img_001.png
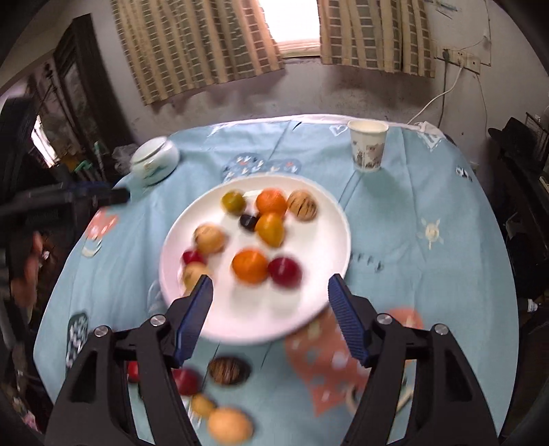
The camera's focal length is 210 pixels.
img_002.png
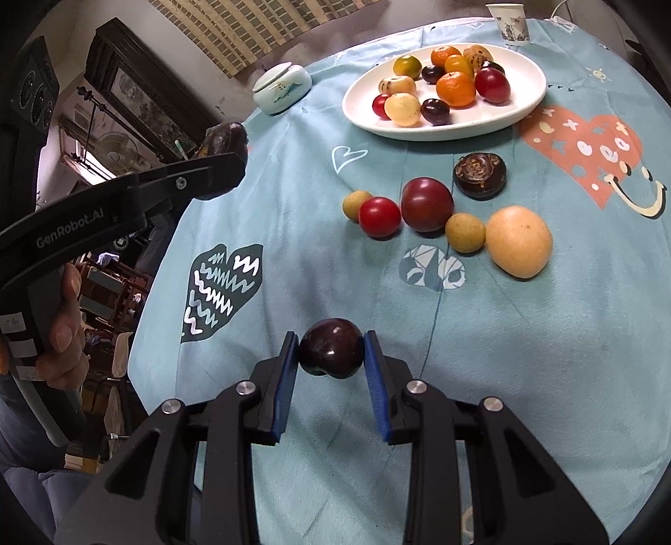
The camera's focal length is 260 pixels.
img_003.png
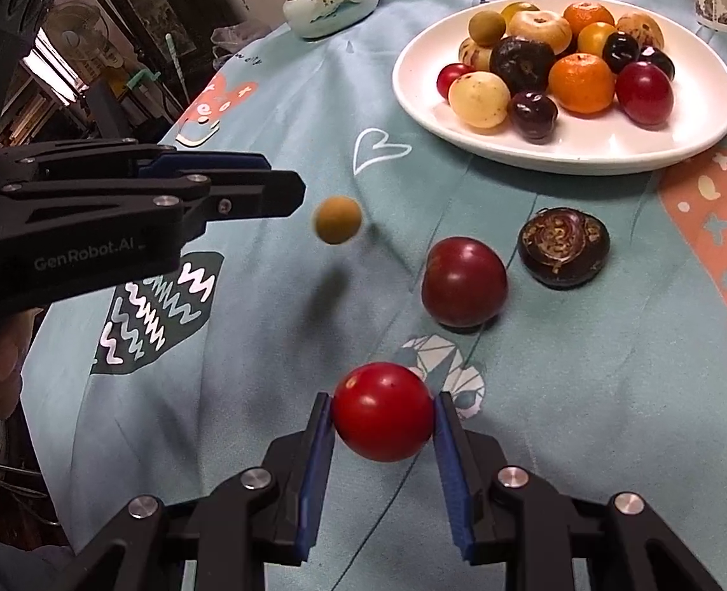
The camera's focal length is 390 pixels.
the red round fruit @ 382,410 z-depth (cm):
11
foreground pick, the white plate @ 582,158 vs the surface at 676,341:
surface at 676,341
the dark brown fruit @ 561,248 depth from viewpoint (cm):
15
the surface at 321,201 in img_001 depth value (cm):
28
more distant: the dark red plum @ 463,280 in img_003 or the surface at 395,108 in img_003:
surface at 395,108 in img_003
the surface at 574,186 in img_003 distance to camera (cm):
19
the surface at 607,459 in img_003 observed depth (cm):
12
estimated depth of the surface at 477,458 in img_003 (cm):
9
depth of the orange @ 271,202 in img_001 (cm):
28
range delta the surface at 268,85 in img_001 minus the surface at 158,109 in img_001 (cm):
-23
